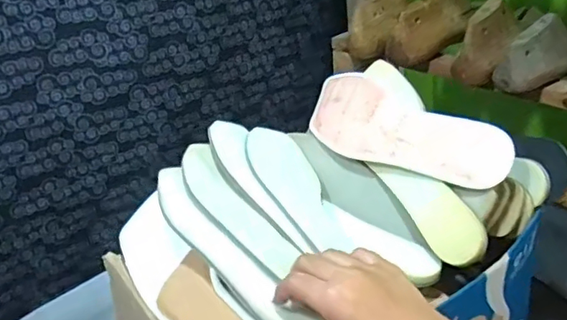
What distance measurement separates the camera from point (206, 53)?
31.50 inches

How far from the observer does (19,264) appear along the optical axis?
0.728m

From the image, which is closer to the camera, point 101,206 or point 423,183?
point 423,183

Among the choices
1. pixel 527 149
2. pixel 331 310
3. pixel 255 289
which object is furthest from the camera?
pixel 527 149

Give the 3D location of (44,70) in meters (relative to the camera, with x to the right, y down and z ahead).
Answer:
(-0.292, -0.110, 0.669)

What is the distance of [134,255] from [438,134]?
0.316 meters

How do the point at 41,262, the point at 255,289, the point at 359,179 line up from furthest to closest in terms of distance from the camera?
1. the point at 41,262
2. the point at 359,179
3. the point at 255,289

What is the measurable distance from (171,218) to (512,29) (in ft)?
1.620

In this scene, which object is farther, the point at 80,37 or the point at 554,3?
the point at 554,3

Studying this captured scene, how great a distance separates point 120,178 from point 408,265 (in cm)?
45.9

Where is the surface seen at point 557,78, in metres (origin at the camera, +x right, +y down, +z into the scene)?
(0.327, -0.098, 0.634)

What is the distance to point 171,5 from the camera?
73.9 centimetres

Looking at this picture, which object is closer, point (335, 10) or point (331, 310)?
point (331, 310)

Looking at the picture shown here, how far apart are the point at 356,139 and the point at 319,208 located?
88mm

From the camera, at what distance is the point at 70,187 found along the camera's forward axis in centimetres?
74.0

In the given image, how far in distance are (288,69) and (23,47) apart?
41.8 centimetres

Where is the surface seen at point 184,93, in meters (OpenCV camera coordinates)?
(-0.144, -0.098, 0.794)

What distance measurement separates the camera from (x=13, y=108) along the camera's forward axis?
0.659 metres

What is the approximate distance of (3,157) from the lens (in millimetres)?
669

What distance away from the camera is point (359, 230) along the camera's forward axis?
533 mm

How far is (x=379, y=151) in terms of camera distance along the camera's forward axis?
558mm

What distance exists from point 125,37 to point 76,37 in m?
0.060

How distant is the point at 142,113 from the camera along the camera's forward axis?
0.763m
